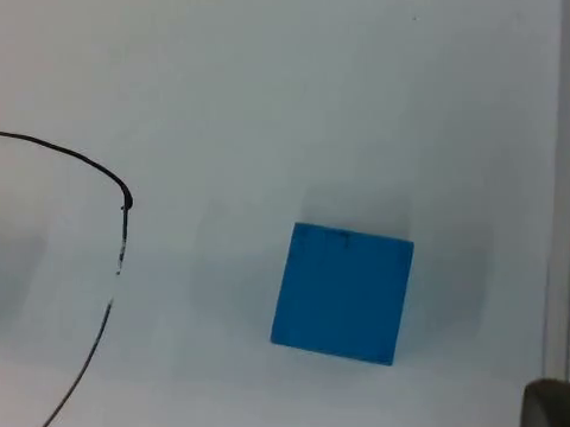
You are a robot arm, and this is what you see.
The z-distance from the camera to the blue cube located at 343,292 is 283 millimetres.
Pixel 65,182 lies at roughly 369 millimetres from the camera.
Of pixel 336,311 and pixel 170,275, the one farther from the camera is pixel 170,275.
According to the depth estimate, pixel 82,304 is 353 millimetres from the camera.
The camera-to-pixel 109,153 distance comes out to 369 millimetres.
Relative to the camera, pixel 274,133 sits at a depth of 359 millimetres.
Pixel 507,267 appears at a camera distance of 326 millimetres.
